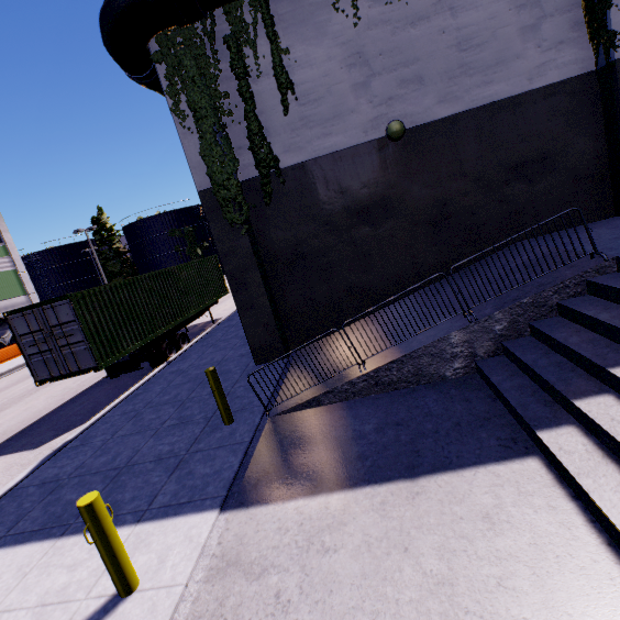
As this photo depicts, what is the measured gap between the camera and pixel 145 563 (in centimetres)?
439

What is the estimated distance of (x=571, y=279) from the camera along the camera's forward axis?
570 cm

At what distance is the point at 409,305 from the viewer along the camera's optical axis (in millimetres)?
8816

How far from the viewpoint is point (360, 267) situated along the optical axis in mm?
9538

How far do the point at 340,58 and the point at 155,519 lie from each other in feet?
32.8

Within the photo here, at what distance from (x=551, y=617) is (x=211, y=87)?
10.4 meters

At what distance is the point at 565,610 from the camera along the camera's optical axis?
271cm

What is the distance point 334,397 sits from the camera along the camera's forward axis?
6.75 meters

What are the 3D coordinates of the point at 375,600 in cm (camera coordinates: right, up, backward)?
(58, -256, -321)

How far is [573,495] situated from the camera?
355 centimetres

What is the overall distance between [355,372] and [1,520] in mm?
6520

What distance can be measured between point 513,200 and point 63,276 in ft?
230

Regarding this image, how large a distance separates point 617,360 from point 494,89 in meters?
7.08

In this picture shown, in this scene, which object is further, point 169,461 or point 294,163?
point 294,163

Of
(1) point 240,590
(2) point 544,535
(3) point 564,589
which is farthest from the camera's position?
(1) point 240,590

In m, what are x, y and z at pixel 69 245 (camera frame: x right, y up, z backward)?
(-40.65, 11.07, -60.74)

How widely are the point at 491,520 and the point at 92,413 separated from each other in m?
11.3

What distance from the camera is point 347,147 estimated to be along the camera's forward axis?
8796 mm

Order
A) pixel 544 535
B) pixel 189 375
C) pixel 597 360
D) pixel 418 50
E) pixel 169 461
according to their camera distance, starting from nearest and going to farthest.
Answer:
pixel 544 535, pixel 597 360, pixel 169 461, pixel 418 50, pixel 189 375

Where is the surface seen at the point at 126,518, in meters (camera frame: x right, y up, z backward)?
(-2.63, -2.99, -5.31)

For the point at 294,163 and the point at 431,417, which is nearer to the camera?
the point at 431,417

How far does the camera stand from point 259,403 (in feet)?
25.1

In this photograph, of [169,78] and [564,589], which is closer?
[564,589]
